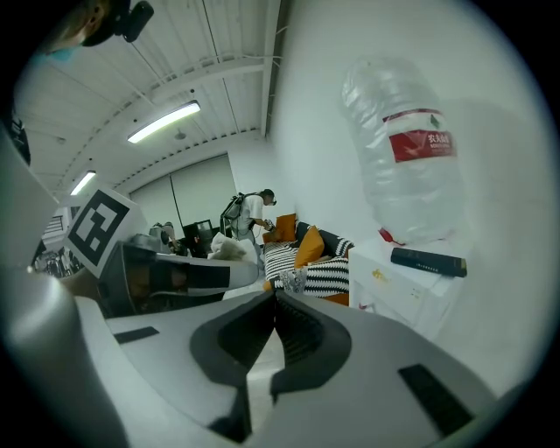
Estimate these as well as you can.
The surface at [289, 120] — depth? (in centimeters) 143.2 centimeters
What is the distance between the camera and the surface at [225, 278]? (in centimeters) 11.2 centimeters
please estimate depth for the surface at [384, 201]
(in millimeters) 260 millimeters
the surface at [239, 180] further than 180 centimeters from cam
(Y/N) Y
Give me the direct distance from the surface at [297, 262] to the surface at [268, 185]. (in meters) 2.289 meters
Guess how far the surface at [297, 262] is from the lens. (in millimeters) 1064 millimeters
